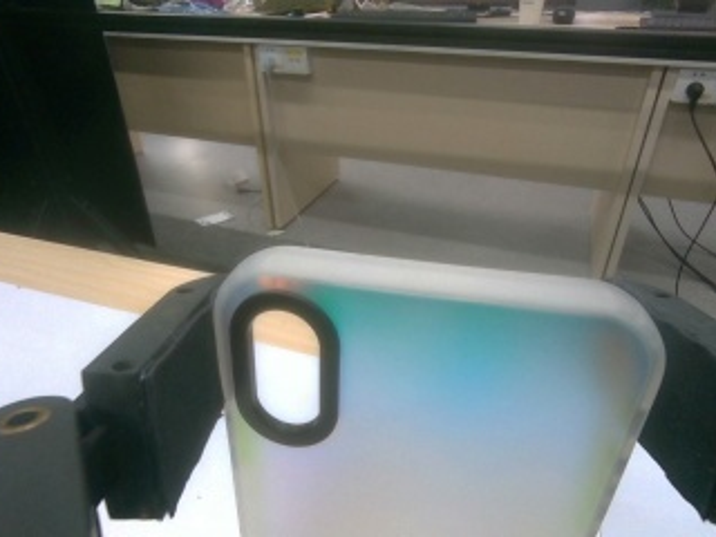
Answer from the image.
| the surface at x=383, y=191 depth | 2.221 m |
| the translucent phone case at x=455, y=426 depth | 0.082 m |
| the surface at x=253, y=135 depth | 1.718 m |
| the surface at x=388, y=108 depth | 1.523 m |
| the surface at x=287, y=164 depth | 1.824 m |
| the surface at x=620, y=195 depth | 1.421 m |
